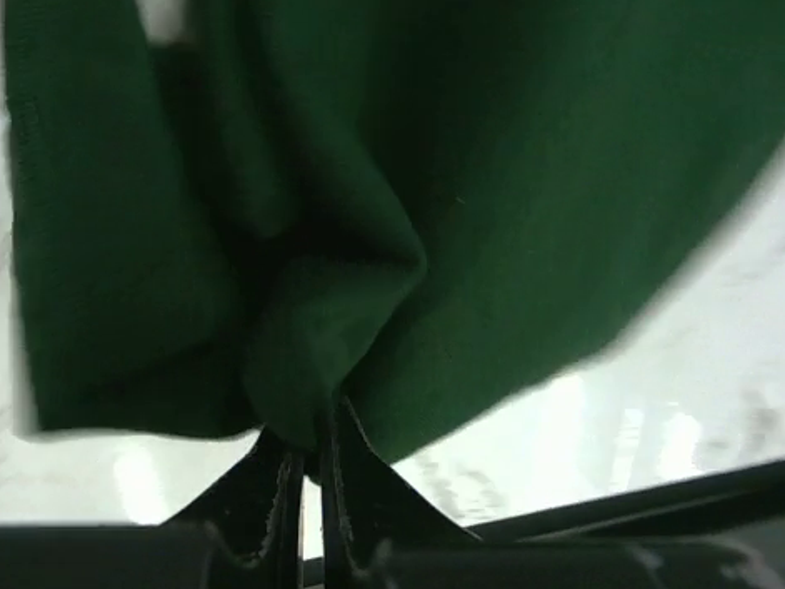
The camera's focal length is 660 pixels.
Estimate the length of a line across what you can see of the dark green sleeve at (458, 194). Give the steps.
True size ≈ 22.6 cm
Edges: (12, 194), (744, 194)
Size in the image = 744 − 12 = 732 px
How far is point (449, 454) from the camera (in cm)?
25.3
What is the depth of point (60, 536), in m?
0.034
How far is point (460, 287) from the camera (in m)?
0.186
